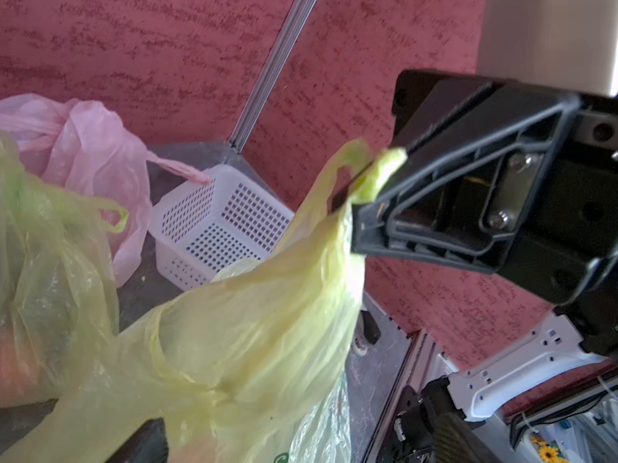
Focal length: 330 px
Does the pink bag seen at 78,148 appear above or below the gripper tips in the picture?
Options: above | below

above

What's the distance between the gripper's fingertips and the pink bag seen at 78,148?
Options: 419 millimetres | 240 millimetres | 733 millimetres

419 millimetres

